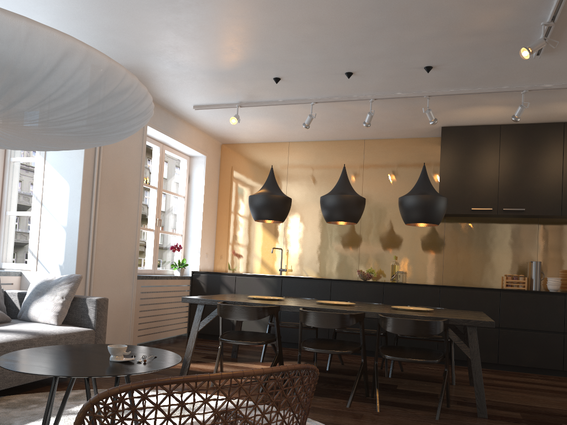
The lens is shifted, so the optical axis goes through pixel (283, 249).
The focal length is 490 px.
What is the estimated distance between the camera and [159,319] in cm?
586

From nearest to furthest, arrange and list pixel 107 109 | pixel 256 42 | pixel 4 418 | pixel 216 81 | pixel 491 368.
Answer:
1. pixel 107 109
2. pixel 4 418
3. pixel 256 42
4. pixel 216 81
5. pixel 491 368

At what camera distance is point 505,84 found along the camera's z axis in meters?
4.55

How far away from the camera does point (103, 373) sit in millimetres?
2096

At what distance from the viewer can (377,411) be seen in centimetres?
344

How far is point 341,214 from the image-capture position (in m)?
4.26

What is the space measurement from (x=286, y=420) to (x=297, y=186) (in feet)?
14.0

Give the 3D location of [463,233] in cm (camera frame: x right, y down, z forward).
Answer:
(227, -20, 616)

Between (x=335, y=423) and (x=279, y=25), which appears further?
(x=279, y=25)

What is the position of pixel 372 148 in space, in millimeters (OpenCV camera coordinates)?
(1195, -1355, 6585)

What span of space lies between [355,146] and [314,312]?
368 centimetres

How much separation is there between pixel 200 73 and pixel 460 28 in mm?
2358

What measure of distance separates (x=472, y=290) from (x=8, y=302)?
4.64 m

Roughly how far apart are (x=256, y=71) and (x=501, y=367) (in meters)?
4.02

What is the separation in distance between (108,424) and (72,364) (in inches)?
54.3

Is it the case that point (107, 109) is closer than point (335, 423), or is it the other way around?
point (107, 109)

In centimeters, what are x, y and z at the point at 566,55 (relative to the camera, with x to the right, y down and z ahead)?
(225, -155, 389)

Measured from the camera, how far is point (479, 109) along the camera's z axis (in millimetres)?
5240

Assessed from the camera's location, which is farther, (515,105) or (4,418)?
(515,105)

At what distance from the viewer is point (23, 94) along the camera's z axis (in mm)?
1598

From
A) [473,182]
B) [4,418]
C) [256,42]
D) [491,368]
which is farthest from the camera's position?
[473,182]

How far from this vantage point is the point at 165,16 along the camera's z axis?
3.63m

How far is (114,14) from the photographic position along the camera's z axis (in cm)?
364
